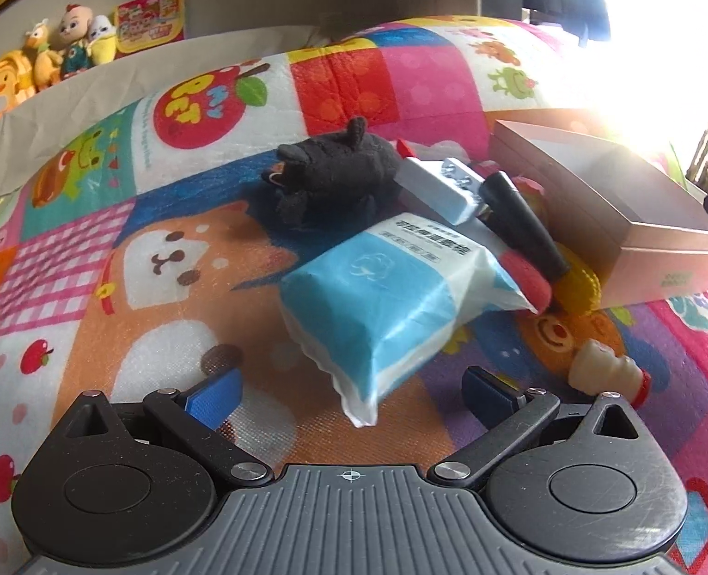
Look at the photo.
pixel of the tissue pack ... x=386, y=306
camera range gap the surface at x=476, y=225 over the surface at x=420, y=453 ... 70 millimeters.
pixel of the play mat ... x=164, y=269
